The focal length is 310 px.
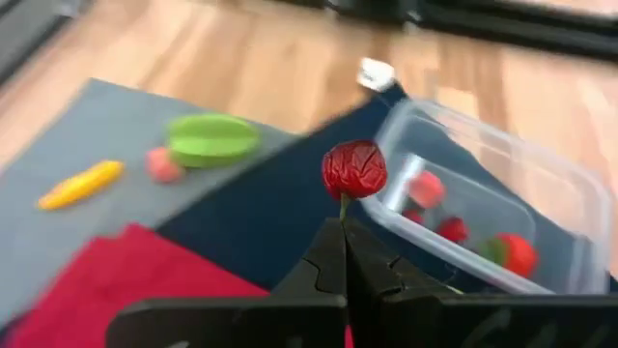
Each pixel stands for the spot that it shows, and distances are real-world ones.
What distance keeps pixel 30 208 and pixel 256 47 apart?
270 mm

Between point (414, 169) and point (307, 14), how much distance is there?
10.02 inches

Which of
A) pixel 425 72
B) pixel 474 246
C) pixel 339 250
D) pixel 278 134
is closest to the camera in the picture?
pixel 339 250

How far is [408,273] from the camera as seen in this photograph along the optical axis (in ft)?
0.220

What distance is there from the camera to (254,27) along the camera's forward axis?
39.0cm

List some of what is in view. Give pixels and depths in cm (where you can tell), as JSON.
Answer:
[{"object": "clear tupperware", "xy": [502, 194]}, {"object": "small red cherry", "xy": [354, 168], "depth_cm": 11.0}]

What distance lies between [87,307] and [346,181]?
0.688 ft

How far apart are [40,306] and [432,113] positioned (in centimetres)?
33.4

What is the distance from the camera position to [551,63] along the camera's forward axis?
39.1 cm

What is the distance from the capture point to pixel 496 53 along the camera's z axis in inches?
15.49

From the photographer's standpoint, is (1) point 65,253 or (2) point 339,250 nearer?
(2) point 339,250

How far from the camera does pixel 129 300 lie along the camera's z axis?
216 millimetres

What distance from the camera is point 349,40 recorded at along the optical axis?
1.275ft

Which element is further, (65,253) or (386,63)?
(386,63)

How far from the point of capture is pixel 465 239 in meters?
0.263

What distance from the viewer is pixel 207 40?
374mm

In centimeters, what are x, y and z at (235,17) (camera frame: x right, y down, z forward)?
(-9.6, -20.1, 39.8)

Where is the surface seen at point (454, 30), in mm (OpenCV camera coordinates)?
(186, -189, 404)
